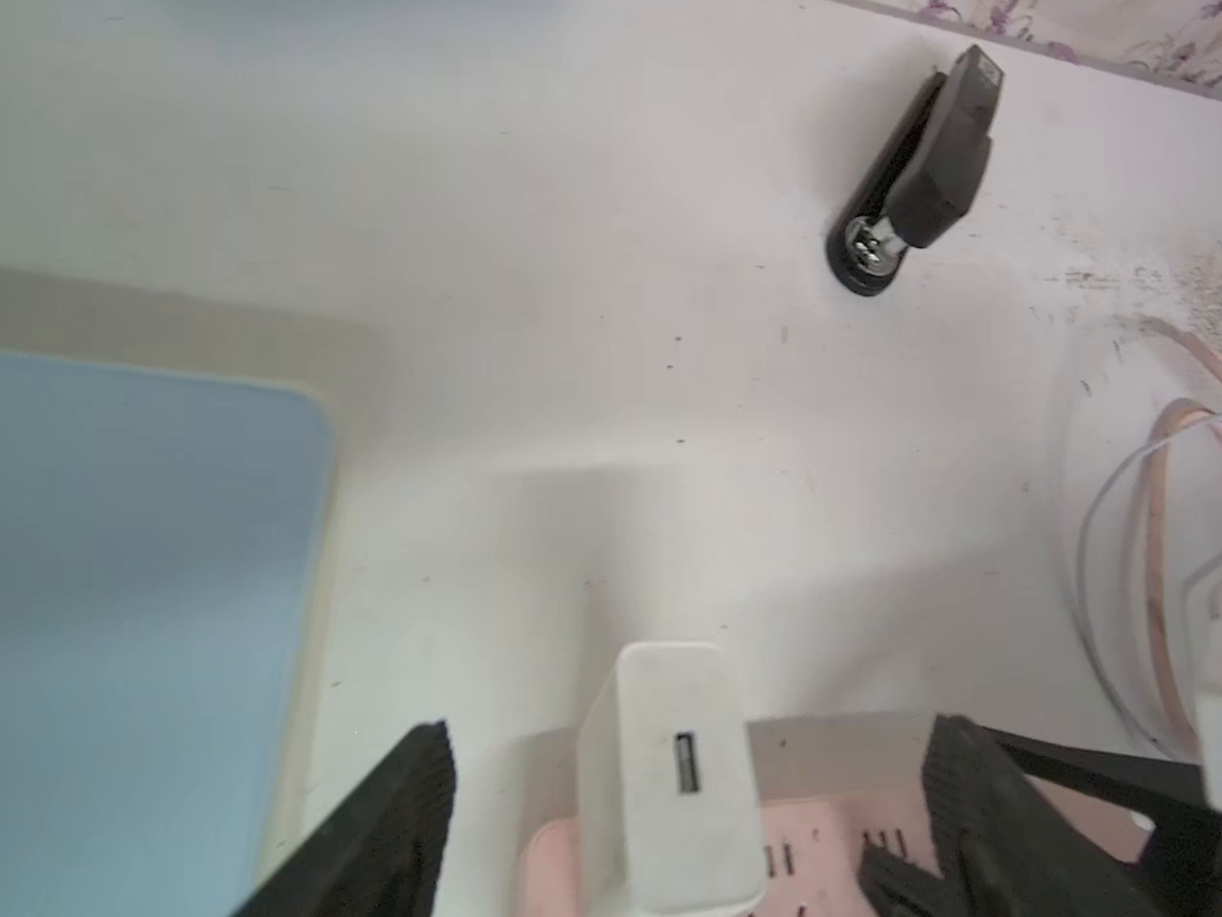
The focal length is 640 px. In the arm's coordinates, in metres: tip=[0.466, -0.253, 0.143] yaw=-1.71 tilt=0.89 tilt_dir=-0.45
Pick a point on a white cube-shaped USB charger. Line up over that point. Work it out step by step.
White cube-shaped USB charger: at (663, 816)
Going straight down, the gripper lands at: (598, 715)
Offset right in the image ≈ 0.013 m
Offset up in the image ≈ -0.017 m
Image right, in the arm's axes = (cos(yaw), sin(yaw)) = (cos(-1.71), sin(-1.71)) = (-0.139, -0.990)
Image up, in the arm's axes = (-sin(yaw), cos(yaw)) = (0.990, -0.139)
Move = offset right · image right + offset up · image up = 0.013 · (-0.139, -0.990) + (-0.017) · (0.990, -0.139) = (-0.019, -0.011) m
New position = tip + move = (0.466, -0.253) + (-0.019, -0.011) = (0.447, -0.264) m
Distance to move = √((-0.019)² + (-0.011)²) = 0.022 m
Lined up before moving (within 0.02 m)? 0.022 ≥ 0.02, so no
